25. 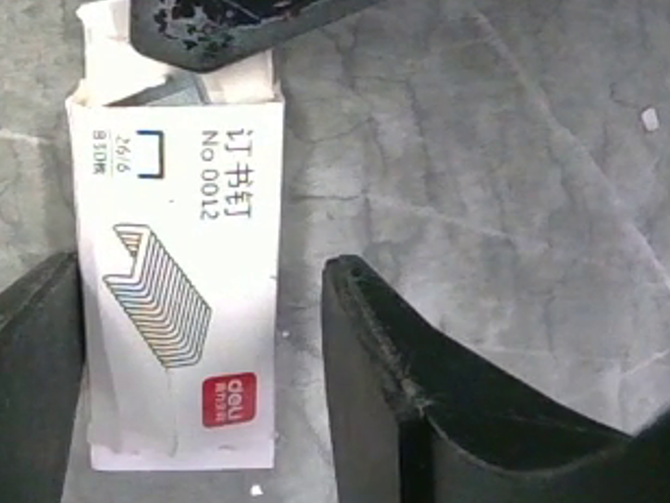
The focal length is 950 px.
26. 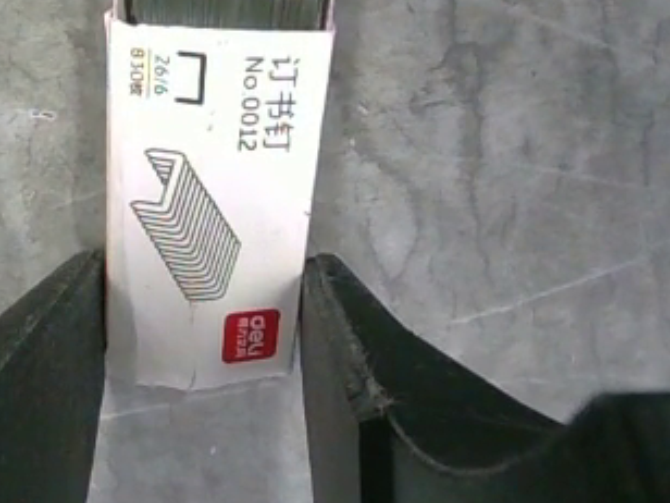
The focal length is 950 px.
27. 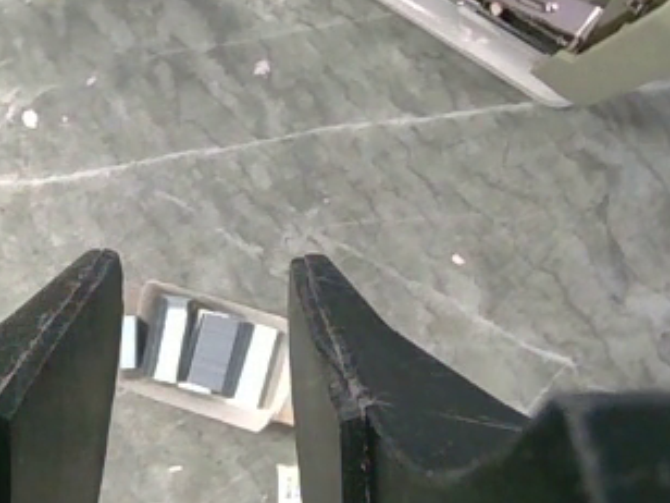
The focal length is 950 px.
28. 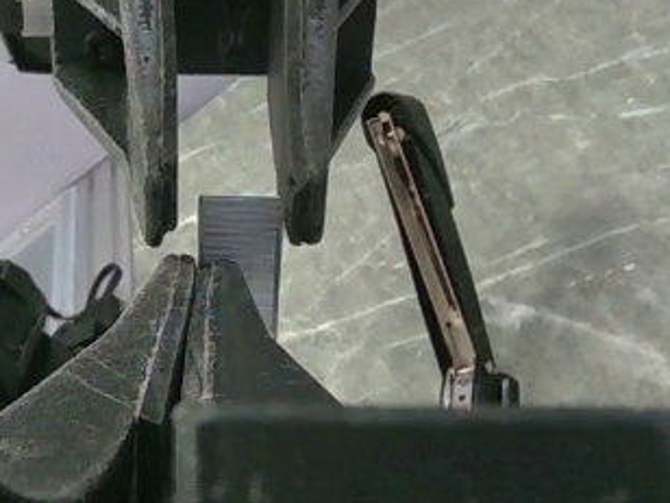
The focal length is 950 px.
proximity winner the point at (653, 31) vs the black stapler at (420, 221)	the black stapler at (420, 221)
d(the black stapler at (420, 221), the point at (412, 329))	3.8 in
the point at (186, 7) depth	7.9 in
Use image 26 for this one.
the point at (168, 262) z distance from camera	5.3 in
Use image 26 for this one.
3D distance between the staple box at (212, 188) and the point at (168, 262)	0.5 in
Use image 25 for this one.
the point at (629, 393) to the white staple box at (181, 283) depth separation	2.1 in
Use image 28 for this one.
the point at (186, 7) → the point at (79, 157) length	28.4 in
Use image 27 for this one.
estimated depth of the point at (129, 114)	13.7 in
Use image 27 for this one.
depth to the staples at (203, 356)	12.4 in
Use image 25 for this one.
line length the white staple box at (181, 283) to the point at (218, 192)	0.6 in
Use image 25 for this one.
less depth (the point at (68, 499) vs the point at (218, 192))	the point at (218, 192)
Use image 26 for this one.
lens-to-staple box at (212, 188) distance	5.1 in
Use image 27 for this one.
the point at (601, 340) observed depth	11.7 in
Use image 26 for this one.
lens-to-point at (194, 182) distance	5.1 in
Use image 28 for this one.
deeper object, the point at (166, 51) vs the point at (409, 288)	the point at (409, 288)
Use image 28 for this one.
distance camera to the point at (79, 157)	35.0 in
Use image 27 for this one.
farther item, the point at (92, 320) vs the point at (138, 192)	the point at (138, 192)
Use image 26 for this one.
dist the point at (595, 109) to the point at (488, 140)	0.7 in
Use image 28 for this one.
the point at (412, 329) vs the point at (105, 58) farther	the point at (412, 329)
